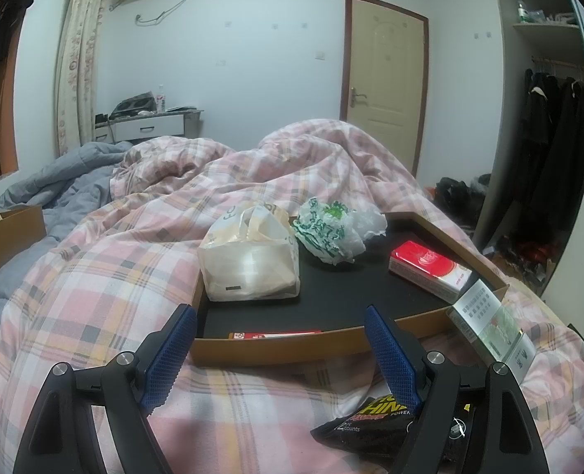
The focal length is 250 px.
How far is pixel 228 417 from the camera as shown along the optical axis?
0.106m

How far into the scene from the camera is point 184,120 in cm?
142.3

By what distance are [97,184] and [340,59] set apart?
1.963 meters

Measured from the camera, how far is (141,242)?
24.7 centimetres

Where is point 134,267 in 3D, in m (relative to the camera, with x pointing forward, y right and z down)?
(0.197, -0.142, 0.027)

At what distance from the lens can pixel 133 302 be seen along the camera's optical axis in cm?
15.8

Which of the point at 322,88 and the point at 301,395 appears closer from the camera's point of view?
the point at 301,395

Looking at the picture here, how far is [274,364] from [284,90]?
6.532 ft

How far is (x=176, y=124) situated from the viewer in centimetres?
141.6

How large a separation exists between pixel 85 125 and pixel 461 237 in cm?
201.4

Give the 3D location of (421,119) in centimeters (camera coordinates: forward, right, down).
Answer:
(193.9, 120.0, -107.5)

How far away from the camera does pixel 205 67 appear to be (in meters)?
1.550

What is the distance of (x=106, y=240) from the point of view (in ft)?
0.721

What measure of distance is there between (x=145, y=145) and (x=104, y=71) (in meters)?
1.746

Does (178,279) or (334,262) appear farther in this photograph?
(334,262)

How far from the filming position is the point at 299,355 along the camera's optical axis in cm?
16.1

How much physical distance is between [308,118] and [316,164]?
153.7 cm

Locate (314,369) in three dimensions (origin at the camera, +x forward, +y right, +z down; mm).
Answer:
(184, 19, 106)

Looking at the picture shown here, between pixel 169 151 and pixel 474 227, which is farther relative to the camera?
pixel 474 227

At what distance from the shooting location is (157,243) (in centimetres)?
26.0

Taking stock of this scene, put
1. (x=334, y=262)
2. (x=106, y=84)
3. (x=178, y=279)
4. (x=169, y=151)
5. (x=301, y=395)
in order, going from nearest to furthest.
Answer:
(x=301, y=395) < (x=178, y=279) < (x=334, y=262) < (x=169, y=151) < (x=106, y=84)

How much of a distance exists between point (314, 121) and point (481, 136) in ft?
4.778

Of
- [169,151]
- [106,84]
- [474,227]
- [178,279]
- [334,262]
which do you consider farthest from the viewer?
[106,84]
